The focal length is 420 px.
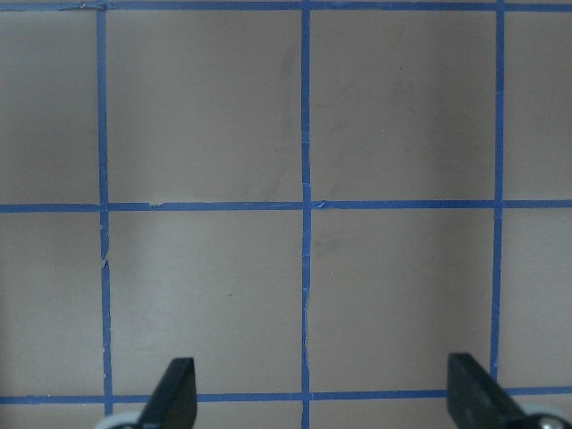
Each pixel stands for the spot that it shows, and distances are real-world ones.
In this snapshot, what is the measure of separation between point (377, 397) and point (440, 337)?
0.108 m

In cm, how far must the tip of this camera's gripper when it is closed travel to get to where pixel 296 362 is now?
37.5

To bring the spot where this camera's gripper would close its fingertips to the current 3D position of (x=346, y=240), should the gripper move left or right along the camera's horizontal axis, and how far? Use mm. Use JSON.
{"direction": "right", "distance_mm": 60}

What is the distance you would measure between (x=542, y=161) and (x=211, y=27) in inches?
17.04

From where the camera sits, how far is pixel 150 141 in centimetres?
49.6

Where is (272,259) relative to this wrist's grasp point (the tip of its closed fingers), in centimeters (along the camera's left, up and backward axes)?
(3.1, 0.4, -34.6)

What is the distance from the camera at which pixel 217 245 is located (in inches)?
19.87

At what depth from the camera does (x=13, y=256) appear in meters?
0.500

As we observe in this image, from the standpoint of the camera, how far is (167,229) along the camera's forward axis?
0.502 meters

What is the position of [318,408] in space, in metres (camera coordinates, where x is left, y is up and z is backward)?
(-0.039, -0.242, -0.518)

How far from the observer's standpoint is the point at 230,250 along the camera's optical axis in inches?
19.89

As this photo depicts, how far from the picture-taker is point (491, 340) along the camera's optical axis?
20.41 inches

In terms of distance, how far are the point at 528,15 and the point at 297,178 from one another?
13.43 inches

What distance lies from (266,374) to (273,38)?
40.8 cm

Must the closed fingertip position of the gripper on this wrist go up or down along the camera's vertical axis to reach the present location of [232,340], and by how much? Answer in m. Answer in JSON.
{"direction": "down", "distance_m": 0.096}

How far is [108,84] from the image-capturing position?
0.492 m

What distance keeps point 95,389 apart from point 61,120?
33.0cm

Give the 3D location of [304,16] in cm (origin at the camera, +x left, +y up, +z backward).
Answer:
(-2.0, 23.7, -49.2)

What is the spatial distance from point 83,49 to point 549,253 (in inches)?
24.28

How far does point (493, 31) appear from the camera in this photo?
49.8cm

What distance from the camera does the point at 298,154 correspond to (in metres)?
0.501

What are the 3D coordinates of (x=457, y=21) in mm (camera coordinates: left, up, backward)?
(-204, 234, -496)
